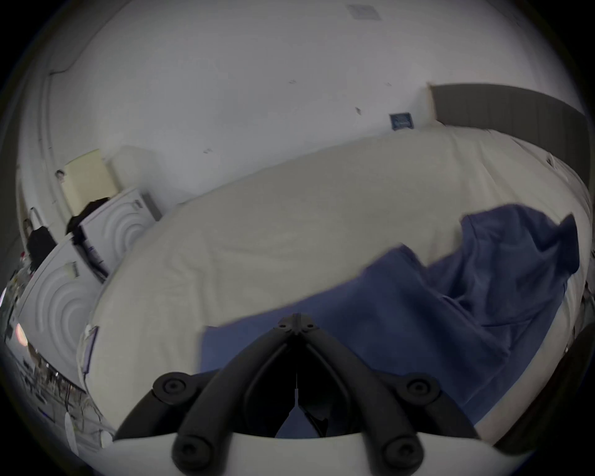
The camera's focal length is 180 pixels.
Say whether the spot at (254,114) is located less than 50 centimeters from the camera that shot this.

no

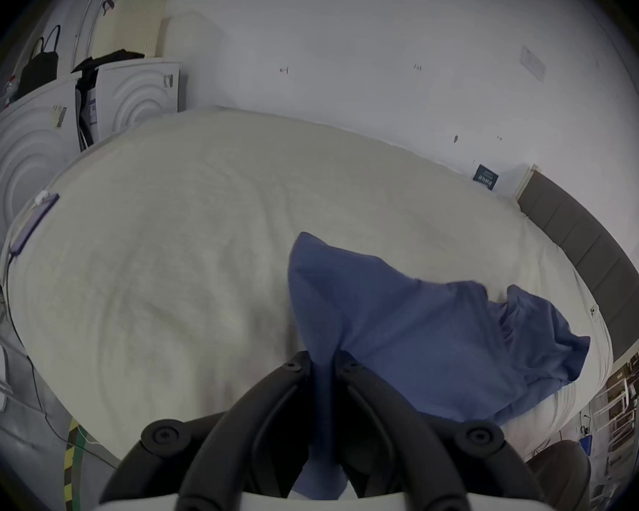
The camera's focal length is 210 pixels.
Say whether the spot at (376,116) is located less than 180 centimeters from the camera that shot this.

yes

